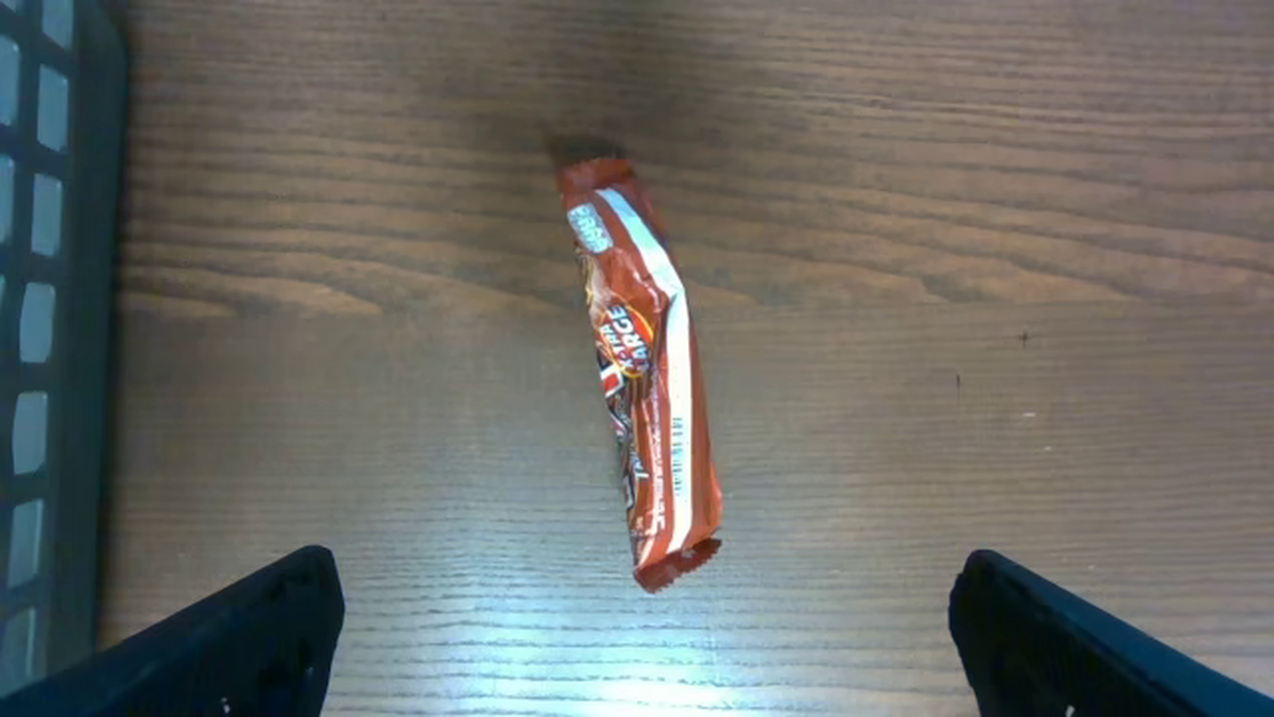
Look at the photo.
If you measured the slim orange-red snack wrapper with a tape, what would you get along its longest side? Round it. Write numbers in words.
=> nineteen centimetres
